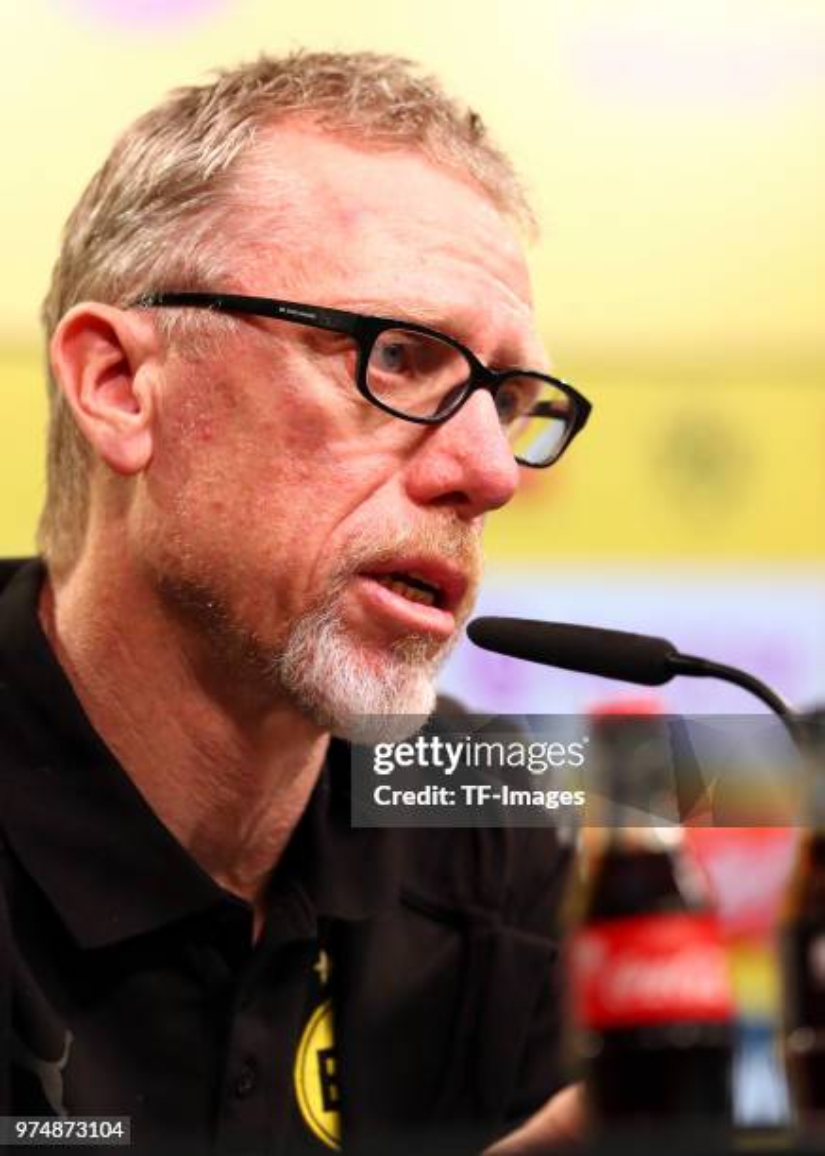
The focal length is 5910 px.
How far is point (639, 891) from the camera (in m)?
1.851
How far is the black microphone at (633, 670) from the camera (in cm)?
190.0
